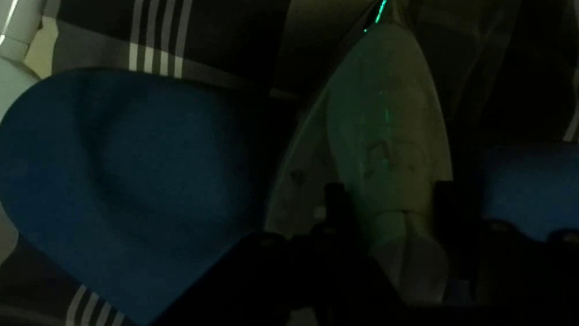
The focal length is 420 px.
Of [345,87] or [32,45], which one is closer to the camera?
[345,87]

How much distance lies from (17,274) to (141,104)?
0.158 meters

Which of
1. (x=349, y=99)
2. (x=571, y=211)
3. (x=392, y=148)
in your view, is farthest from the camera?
(x=571, y=211)

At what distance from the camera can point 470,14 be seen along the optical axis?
28.1 cm

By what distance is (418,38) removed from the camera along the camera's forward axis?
0.278 metres

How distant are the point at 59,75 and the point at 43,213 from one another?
0.092 m

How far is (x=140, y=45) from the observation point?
0.288 m

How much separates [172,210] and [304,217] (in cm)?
11.7

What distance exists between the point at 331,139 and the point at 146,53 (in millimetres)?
164

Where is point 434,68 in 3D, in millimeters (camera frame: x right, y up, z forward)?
(99, 65, 280)

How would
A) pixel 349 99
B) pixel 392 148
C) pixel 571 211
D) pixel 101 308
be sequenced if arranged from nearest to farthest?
pixel 392 148 < pixel 349 99 < pixel 571 211 < pixel 101 308

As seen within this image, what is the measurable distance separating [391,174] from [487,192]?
14.8 centimetres

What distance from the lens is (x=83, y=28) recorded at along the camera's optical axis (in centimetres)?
29.4

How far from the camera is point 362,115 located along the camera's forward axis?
0.578ft

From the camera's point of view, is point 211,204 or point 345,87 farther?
point 211,204

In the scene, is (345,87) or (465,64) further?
(465,64)

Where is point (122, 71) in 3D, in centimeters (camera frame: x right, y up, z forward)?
(-10.8, 6.0, 28.1)

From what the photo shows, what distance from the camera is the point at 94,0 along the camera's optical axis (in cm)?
29.0

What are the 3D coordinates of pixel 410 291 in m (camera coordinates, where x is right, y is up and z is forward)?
(0.042, -0.045, 0.145)

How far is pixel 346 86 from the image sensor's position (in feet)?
0.622

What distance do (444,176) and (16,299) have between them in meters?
0.309

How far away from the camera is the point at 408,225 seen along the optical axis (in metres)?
0.145

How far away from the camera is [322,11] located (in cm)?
27.6
